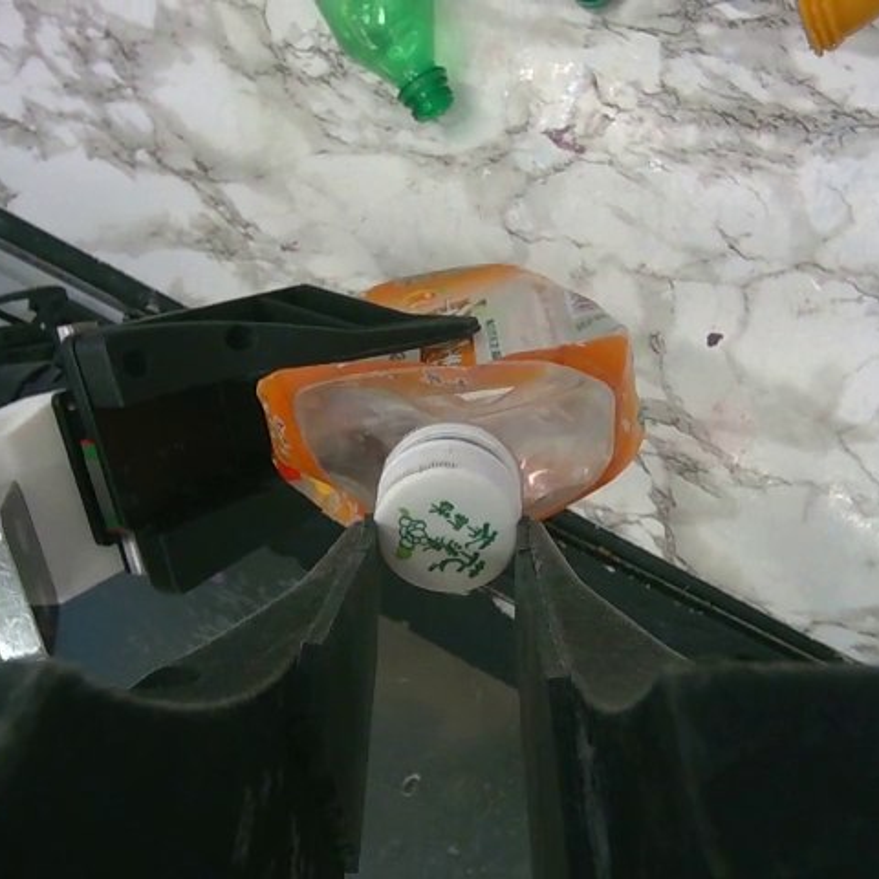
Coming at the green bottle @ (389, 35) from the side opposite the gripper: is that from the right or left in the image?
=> left
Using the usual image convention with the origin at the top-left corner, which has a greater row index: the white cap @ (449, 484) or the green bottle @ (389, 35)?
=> the white cap
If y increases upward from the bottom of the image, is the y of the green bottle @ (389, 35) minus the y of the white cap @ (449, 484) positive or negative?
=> positive
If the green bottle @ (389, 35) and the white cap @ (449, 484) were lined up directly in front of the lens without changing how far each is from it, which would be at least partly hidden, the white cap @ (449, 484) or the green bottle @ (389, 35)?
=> the green bottle
